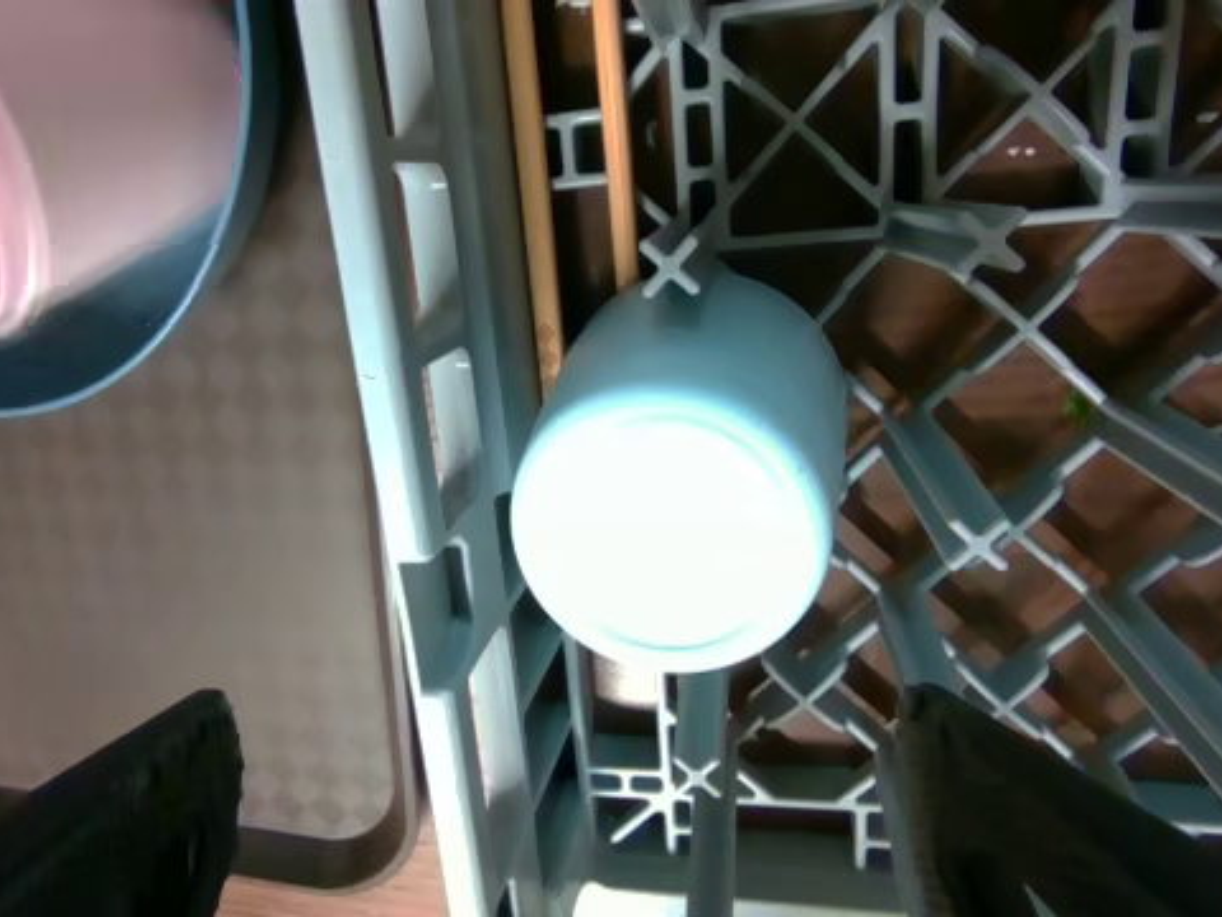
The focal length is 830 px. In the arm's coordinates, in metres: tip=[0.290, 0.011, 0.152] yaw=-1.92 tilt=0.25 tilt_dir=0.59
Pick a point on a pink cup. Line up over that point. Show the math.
Pink cup: at (62, 100)
Going straight down, the gripper lands at: (612, 565)
Error right in the picture: about -0.123 m
Error up in the picture: about 0.084 m
Picture right, in the arm's axes = (cos(yaw), sin(yaw)) = (cos(-1.92), sin(-1.92)) = (-0.342, -0.940)
Picture up, in the arm's axes = (-sin(yaw), cos(yaw)) = (0.940, -0.342)
Move = error right * picture right + error up * picture up = -0.123 * (-0.342, -0.940) + 0.084 * (0.940, -0.342) = (0.121, 0.087) m
New position = tip + move = (0.290, 0.011) + (0.121, 0.087) = (0.411, 0.098) m
Distance to move = sqrt(0.121^2 + 0.087^2) = 0.149 m
Lined up to begin with (within 0.02 m)? 0.149 >= 0.02, so no
